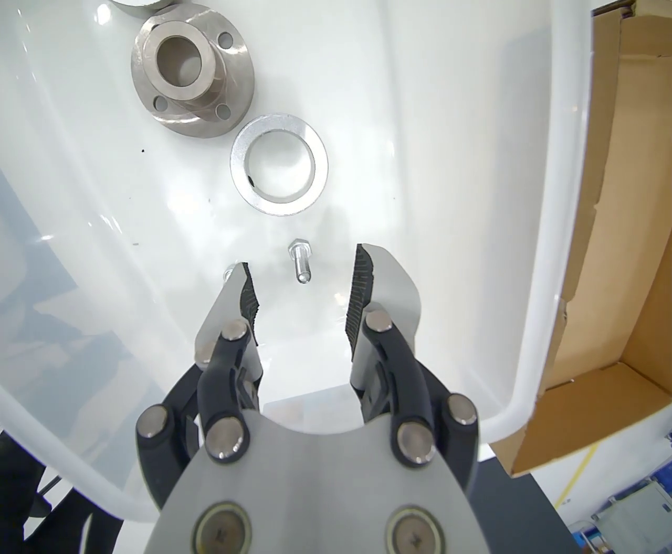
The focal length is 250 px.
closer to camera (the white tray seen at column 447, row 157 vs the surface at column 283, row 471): The surface at column 283, row 471.
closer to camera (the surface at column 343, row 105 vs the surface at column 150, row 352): The surface at column 343, row 105.
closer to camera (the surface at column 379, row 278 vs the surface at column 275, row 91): The surface at column 379, row 278.
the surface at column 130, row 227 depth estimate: 15.0 cm.
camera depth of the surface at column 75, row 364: 14.6 cm.
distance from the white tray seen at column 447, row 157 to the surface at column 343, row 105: 7.1 cm.
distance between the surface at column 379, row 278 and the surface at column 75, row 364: 18.4 cm.
